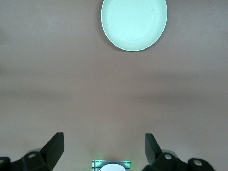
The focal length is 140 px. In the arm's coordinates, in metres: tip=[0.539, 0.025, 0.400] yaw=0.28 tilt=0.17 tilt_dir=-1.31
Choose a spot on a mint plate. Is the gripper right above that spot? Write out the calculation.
Mint plate: at (134, 23)
Going straight down, the gripper lands at: (111, 72)
Offset right in the image ≈ 0.084 m
Offset up in the image ≈ 0.181 m
Image right, in the arm's axes = (cos(yaw), sin(yaw)) = (cos(0.28), sin(0.28)) = (0.961, 0.276)
Image up, in the arm's axes = (-sin(yaw), cos(yaw)) = (-0.276, 0.961)
Move = offset right × image right + offset up × image up = 0.084 × (0.961, 0.276) + 0.181 × (-0.276, 0.961) = (0.031, 0.197) m
New position = tip + move = (0.539, 0.025) + (0.031, 0.197) = (0.570, 0.222) m
Length of the move = √(0.031² + 0.197²) = 0.199 m
Lined up (within 0.02 m)? 0.199 ≥ 0.02, so no
